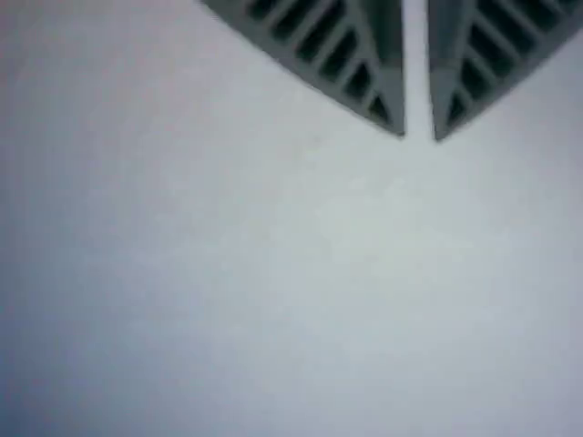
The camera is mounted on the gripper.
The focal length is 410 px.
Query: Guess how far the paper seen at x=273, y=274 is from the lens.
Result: 19.7 cm
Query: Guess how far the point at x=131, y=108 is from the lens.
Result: 24.5 cm
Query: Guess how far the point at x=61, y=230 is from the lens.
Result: 21.4 cm
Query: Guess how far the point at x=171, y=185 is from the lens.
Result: 22.8 cm
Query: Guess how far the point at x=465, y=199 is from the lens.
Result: 21.6 cm
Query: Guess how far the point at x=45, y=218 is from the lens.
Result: 21.8 cm
